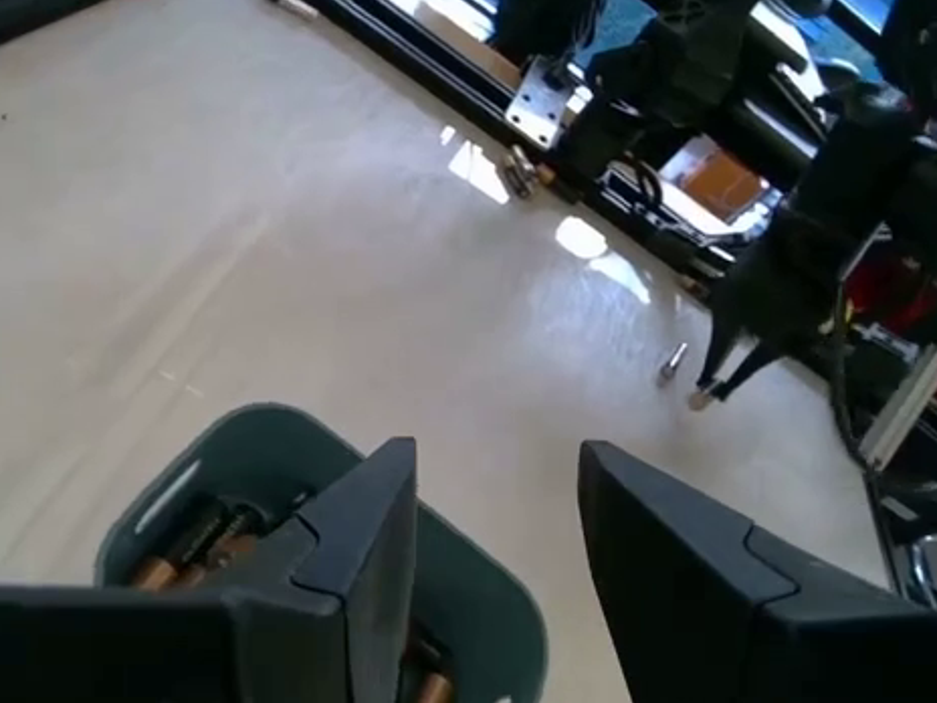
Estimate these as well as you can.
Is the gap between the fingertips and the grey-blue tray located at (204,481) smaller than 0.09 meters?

nope

